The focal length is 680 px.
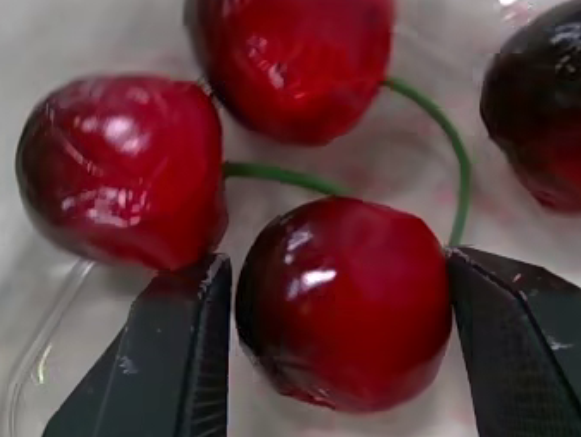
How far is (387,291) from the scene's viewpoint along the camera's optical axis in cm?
9.2

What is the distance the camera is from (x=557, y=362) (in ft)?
0.221

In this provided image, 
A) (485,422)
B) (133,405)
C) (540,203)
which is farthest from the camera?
(540,203)

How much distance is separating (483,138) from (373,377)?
0.051m

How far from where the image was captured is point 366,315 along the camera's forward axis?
9.0cm

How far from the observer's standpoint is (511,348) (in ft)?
0.253

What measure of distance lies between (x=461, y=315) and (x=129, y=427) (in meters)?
0.052

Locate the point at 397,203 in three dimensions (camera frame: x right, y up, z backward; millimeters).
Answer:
(19, 3, -120)

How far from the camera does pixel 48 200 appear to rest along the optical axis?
93mm

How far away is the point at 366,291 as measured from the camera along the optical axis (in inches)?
3.58

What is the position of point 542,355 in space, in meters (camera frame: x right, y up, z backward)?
(0.026, -0.014, -0.069)

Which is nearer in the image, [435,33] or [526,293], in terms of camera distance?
[526,293]

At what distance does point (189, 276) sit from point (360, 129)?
48 mm

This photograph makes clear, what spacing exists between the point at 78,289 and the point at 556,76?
0.085 metres

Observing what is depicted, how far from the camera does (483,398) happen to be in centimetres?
8.8

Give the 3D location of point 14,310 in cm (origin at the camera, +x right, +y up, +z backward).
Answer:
(-4.9, -1.6, -11.8)

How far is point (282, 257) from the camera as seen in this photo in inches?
3.75

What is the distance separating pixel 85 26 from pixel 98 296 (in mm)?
49

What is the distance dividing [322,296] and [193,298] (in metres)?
0.019

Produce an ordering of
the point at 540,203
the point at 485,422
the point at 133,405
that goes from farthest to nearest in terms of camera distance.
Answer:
the point at 540,203, the point at 485,422, the point at 133,405

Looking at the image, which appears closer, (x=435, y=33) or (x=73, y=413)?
(x=73, y=413)

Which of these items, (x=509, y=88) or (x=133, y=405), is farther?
(x=509, y=88)

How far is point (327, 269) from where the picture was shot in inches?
3.61
